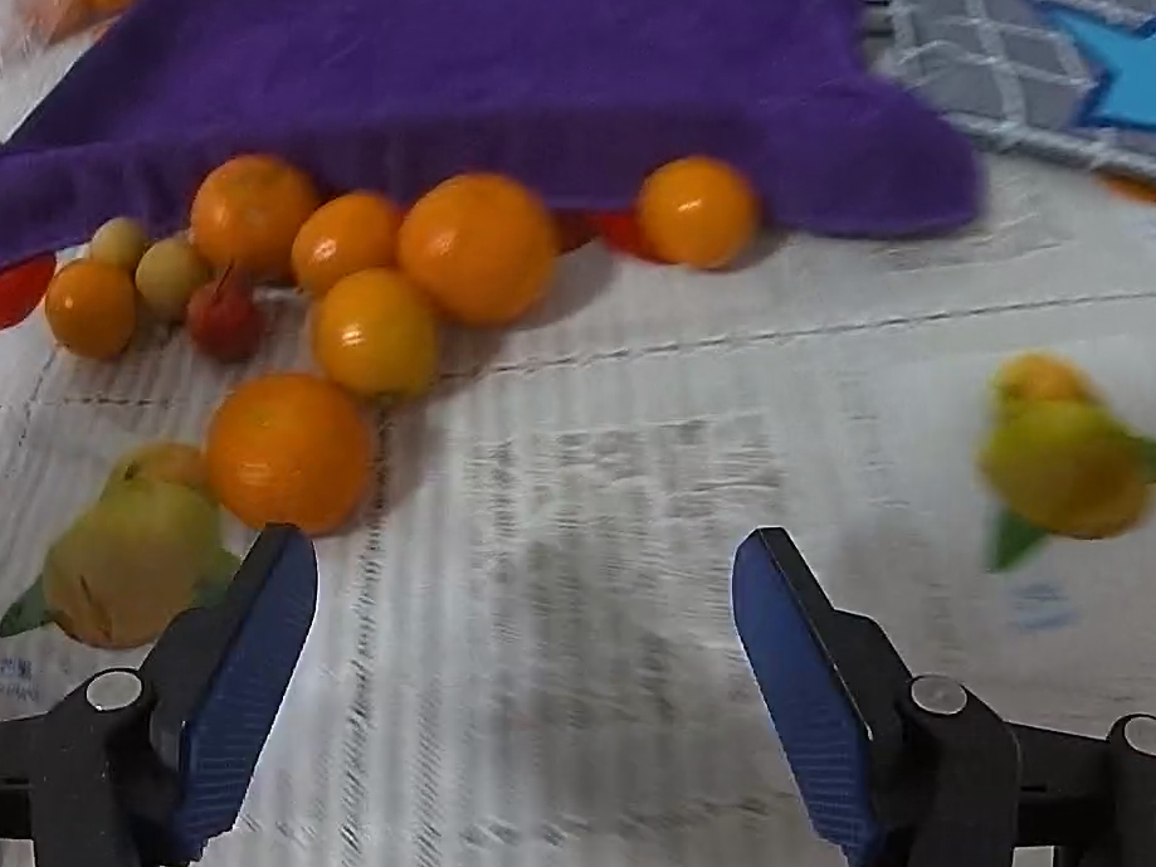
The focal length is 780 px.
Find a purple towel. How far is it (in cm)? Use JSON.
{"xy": [482, 49], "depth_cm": 31.9}
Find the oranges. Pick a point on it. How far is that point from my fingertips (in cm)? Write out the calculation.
Where the fingertips would meet: pixel (524, 550), depth ≈ 12.9 cm
Oranges: pixel (381, 288), depth ≈ 19.3 cm
Forward = object depth − fingertip depth = 19.3 − 12.9 = 6.4 cm
Right of the fingertips ≈ -3.5 cm
Down from the fingertips ≈ -4.8 cm
Straight-line distance = √(forward² + right² + down²) = √(6.4² + (-3.5)² + (-4.8)²) = 8.7 cm
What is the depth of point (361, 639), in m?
0.162
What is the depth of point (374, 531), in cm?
18.1
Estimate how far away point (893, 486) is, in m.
0.168
